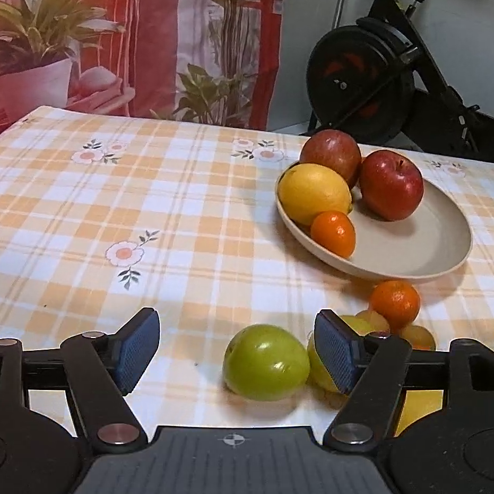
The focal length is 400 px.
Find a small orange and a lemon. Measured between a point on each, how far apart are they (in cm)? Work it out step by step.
Small orange: at (332, 231), depth ≈ 30.0 cm
Lemon: at (309, 188), depth ≈ 32.2 cm
Difference across the image ≈ 3.8 cm
Depth difference = 32.2 - 30.0 = 2.2 cm
Straight-line distance = √(difference across the image² + depth difference²) = √(3.8² + 2.2²) = 4.4 cm
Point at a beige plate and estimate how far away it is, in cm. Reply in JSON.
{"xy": [424, 245], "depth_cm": 34.5}
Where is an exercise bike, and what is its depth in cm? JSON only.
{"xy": [362, 92], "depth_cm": 134.2}
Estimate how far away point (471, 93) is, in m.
1.26
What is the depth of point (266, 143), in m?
0.50
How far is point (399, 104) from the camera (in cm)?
126.1
